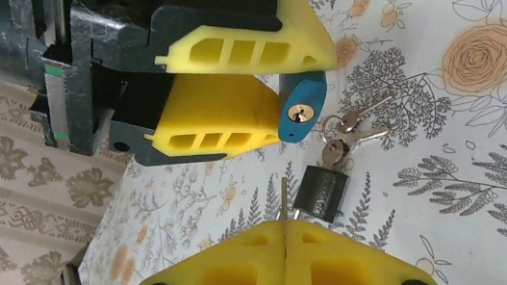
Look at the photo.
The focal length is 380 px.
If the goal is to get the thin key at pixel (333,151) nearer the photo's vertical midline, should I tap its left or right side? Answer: right
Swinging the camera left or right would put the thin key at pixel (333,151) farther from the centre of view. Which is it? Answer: left
